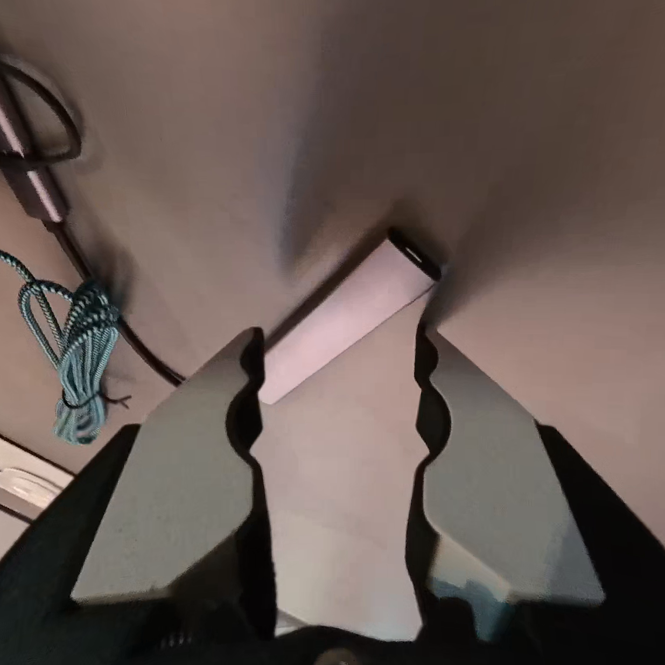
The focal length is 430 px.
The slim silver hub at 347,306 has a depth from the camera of 0.152 m.
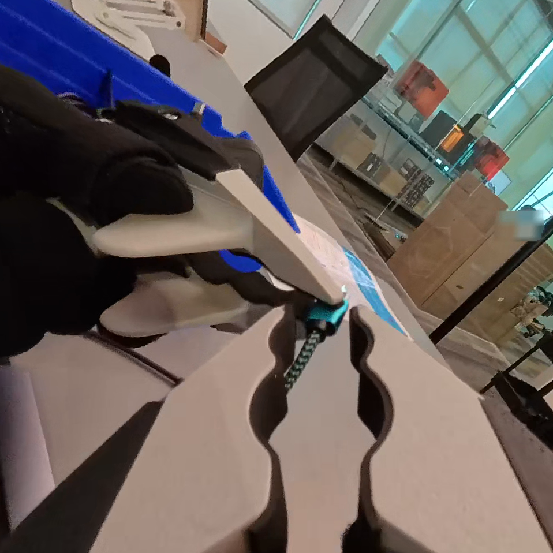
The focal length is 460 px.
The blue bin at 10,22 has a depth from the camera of 0.459 m.
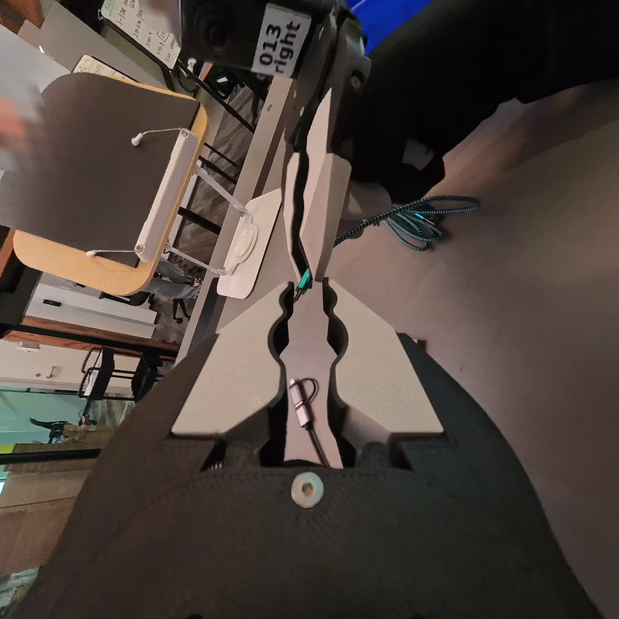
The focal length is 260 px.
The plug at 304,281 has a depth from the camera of 0.149 m.
